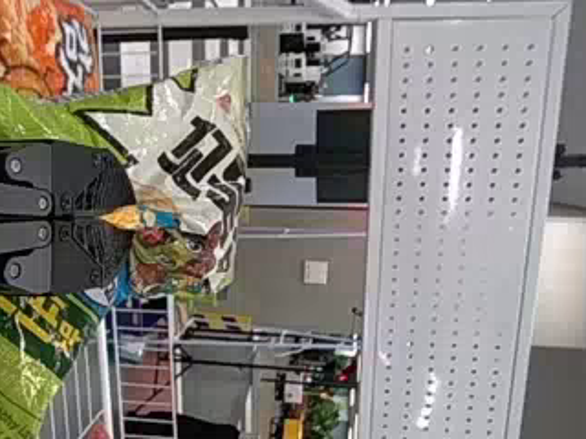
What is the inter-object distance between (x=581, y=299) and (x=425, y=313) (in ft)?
6.947

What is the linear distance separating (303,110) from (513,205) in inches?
71.39

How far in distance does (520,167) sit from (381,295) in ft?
0.680

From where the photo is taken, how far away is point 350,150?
1.375 m

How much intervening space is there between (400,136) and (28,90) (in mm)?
352

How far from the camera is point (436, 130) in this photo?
1.442ft

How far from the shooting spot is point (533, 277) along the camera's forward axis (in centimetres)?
47.1

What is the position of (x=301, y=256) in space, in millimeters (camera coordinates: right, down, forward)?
(42, 209, 2224)

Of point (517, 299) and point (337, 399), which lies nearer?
point (517, 299)

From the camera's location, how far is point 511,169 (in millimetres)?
443

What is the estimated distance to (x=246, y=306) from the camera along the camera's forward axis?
7.478ft

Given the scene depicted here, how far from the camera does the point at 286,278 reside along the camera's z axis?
223.8 centimetres

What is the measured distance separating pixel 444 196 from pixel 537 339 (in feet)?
7.067

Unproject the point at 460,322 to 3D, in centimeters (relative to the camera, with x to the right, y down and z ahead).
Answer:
(20.1, 12.5, 49.1)

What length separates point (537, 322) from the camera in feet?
7.077

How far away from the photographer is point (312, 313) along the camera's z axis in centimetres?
223.6

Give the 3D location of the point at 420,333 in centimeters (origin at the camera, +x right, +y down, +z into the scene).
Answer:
(15.4, 14.0, 49.4)

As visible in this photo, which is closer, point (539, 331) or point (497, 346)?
point (497, 346)

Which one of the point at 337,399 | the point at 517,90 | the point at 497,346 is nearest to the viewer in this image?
the point at 517,90

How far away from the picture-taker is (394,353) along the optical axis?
49.7cm

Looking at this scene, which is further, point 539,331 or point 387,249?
point 539,331

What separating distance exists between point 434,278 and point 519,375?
0.171m

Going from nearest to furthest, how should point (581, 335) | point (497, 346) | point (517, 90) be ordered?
point (517, 90)
point (497, 346)
point (581, 335)
